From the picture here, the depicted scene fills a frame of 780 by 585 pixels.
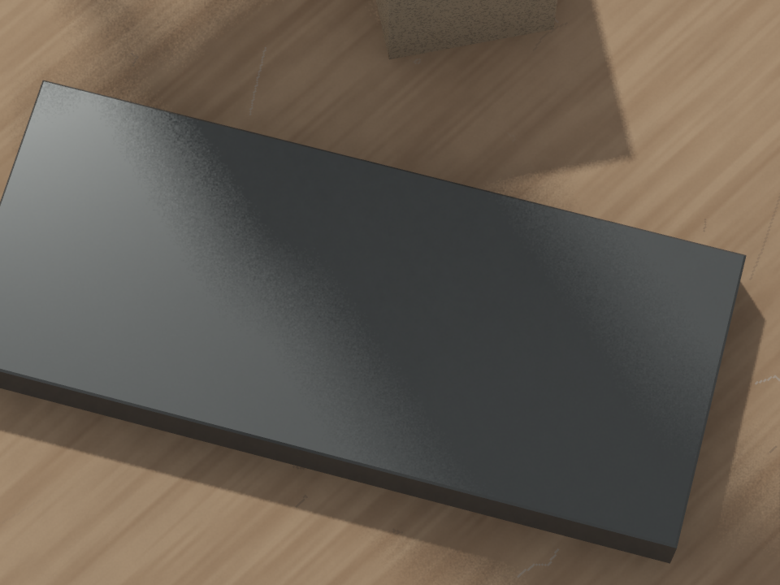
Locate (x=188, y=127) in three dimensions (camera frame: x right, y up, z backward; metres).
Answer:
(-0.070, 0.058, -0.855)

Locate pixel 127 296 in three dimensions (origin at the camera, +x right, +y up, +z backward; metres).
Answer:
(-0.089, -0.002, -0.834)

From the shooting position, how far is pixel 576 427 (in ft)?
2.683

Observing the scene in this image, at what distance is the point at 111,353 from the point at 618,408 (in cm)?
17.1

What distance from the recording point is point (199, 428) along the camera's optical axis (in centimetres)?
82.5

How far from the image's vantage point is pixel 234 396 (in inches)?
32.36

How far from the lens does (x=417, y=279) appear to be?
836 mm

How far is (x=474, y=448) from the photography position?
2.675ft

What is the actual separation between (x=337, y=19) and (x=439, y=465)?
180mm

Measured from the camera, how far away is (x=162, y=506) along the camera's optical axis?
83.2cm

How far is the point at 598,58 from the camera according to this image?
889mm

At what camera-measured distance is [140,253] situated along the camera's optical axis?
2.754 feet

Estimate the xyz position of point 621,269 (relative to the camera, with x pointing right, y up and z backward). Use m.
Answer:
(0.079, 0.008, -0.837)

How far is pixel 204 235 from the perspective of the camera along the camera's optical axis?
842mm

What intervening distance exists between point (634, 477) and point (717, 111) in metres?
0.149

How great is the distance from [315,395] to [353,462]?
2.7 centimetres

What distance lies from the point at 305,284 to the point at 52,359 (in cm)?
8.9

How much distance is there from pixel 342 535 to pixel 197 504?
0.165 feet
